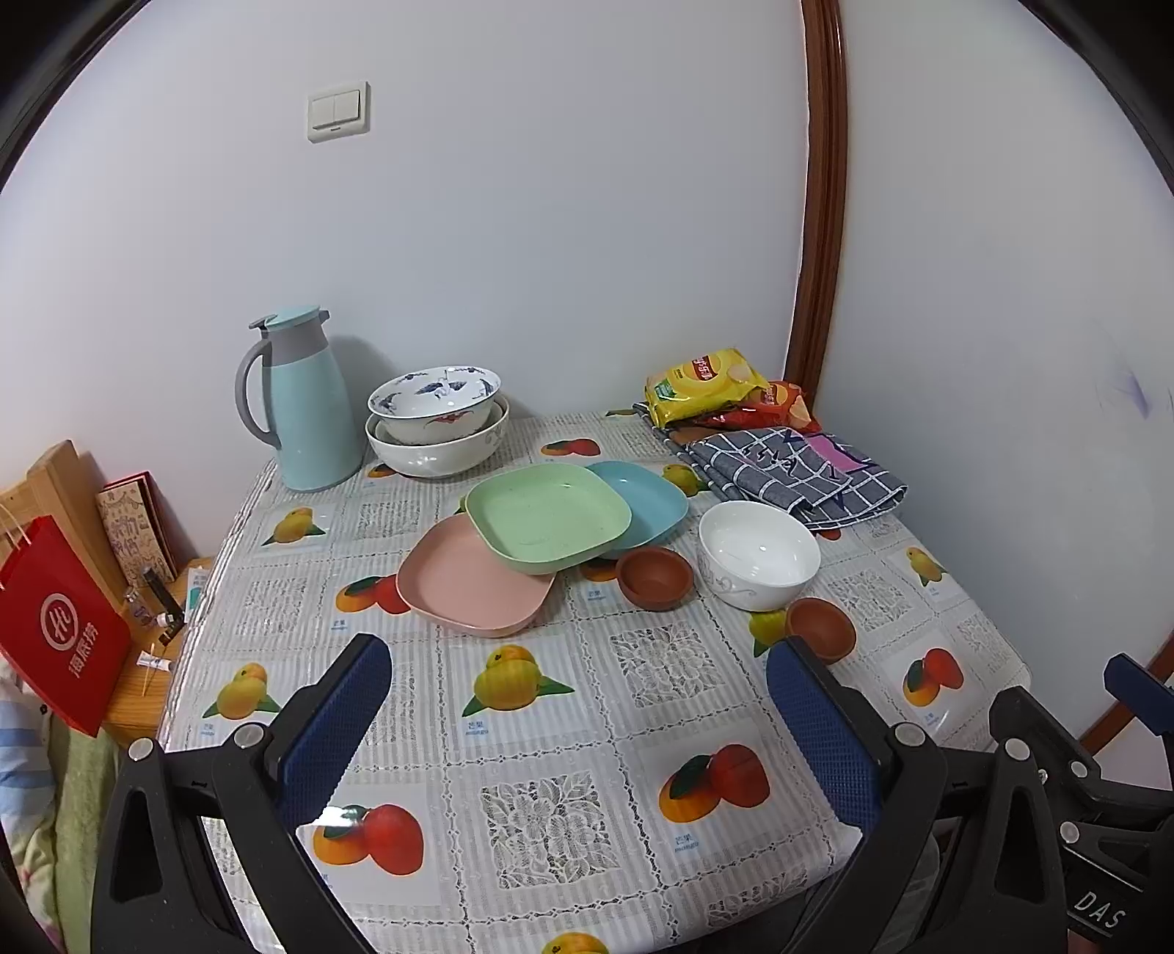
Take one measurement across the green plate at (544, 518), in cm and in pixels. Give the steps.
Actual size ≈ 13.6 cm
Edges: (483, 537), (615, 492)
Apparent size = √((615 − 483)² + (537 − 492)²) = 139 px
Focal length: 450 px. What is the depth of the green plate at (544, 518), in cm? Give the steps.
Distance from the camera = focal length × actual size / apparent size = 450 × 13.6 / 139 = 44.0 cm
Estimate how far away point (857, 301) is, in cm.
63.0
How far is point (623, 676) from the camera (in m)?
0.344
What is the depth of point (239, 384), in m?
0.412
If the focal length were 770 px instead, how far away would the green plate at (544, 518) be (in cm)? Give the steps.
Distance from the camera = focal length × actual size / apparent size = 770 × 13.6 / 139 = 75.3 cm
